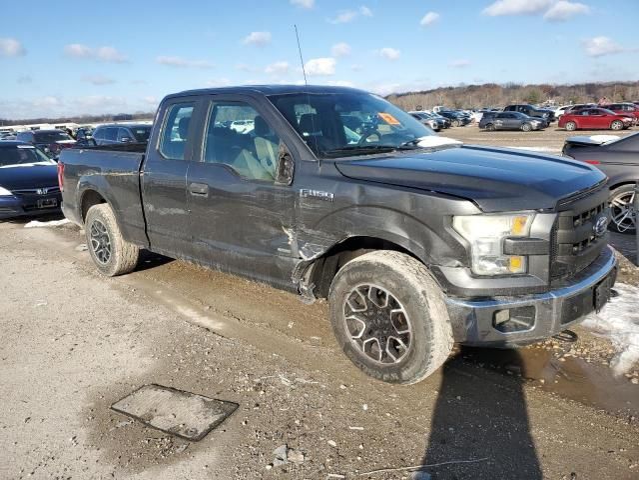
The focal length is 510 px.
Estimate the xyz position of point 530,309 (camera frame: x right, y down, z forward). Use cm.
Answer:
(119, 39, 291)

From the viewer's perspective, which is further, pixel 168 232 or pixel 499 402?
pixel 168 232

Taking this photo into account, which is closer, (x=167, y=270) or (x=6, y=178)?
(x=167, y=270)

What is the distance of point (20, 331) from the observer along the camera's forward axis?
4465mm

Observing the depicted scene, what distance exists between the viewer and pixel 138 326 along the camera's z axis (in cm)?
448

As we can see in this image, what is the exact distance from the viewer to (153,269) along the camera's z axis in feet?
20.1

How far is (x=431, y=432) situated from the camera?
2.88 m

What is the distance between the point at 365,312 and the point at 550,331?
3.63 feet

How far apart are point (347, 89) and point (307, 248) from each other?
182cm

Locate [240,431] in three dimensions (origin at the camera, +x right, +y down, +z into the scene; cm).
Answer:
(-45, 109, 293)

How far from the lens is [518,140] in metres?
25.6

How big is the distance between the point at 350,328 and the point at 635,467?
1723mm

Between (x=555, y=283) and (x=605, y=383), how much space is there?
36.4 inches

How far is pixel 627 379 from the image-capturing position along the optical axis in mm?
3355

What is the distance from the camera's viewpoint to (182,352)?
13.0 ft

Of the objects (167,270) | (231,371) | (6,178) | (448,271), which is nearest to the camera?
(448,271)

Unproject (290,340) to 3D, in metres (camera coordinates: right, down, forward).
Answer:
(-0.24, 0.80, 4.11)

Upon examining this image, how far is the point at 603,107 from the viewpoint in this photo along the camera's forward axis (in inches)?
1422

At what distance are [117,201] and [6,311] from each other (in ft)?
4.82

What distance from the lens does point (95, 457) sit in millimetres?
2756

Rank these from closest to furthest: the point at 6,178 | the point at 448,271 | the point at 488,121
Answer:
the point at 448,271
the point at 6,178
the point at 488,121

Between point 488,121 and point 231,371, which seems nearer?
point 231,371

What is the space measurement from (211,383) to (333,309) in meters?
0.97
